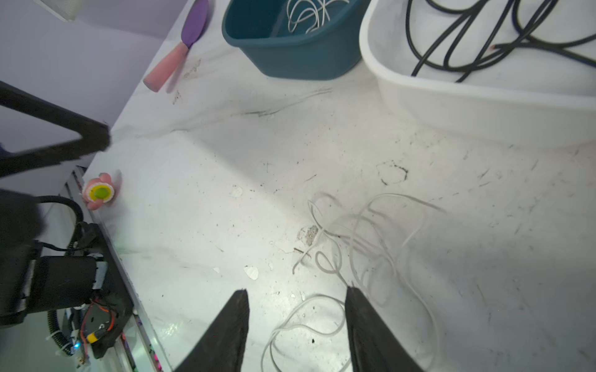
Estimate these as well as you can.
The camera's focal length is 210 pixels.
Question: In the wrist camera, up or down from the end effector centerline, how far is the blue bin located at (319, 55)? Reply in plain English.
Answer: Nudge it 9.7 centimetres up.

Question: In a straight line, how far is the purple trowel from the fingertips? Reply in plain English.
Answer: Roughly 41.1 centimetres.

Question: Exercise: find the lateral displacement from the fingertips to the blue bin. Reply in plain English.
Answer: 2.5 centimetres to the right, approximately.

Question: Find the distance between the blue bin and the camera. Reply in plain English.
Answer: That's 18.7 centimetres.

